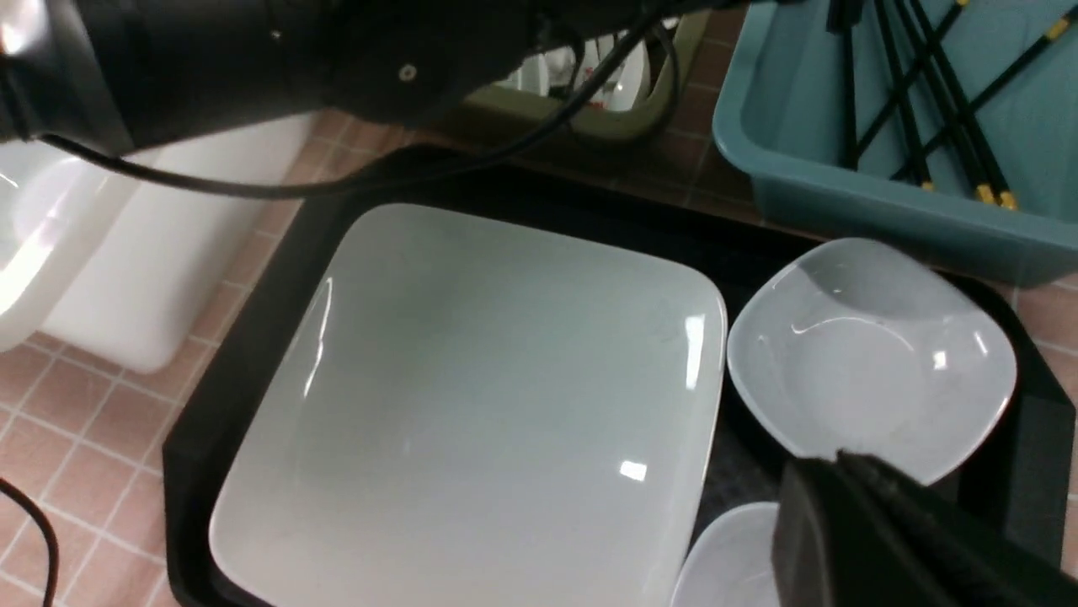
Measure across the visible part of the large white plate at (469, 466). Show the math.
True size ≈ 24.4 cm
Opposite edges: (268, 388), (702, 482)
Size in the image = √((702 - 268)² + (482 - 388)²) = 444 px
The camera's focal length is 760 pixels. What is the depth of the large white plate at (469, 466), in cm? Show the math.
Distance from the camera = focal length × true size / size in the image = 760 × 24.4 / 444 = 41.8 cm
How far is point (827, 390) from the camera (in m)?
0.411
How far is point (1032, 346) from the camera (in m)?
0.400
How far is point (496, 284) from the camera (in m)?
0.453
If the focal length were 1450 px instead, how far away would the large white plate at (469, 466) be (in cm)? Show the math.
Distance from the camera = focal length × true size / size in the image = 1450 × 24.4 / 444 = 79.7 cm
